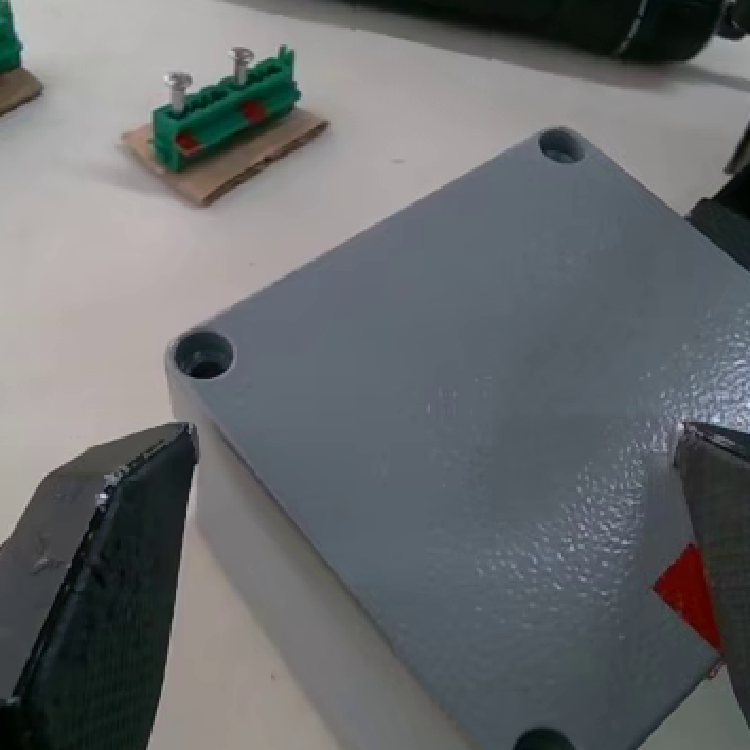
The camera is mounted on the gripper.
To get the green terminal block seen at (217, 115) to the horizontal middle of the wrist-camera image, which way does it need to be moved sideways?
right
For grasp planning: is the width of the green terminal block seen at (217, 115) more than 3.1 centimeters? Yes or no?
no
